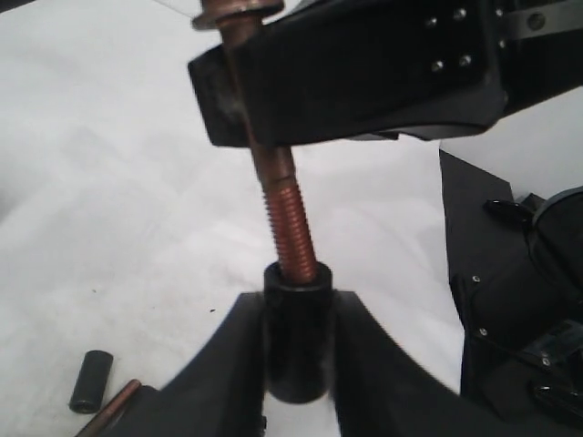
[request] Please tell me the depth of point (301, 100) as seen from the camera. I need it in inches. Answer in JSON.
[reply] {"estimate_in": 3.6}
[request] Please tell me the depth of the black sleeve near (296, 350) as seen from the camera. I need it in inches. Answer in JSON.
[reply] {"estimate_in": 4.1}
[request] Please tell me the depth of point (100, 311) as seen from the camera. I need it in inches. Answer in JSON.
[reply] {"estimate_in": 12.9}
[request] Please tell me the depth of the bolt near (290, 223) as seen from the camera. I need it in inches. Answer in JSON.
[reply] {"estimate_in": 3.9}
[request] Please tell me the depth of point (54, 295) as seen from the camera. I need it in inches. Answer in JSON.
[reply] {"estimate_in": 12.7}
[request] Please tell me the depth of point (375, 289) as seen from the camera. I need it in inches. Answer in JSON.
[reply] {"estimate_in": 17.5}
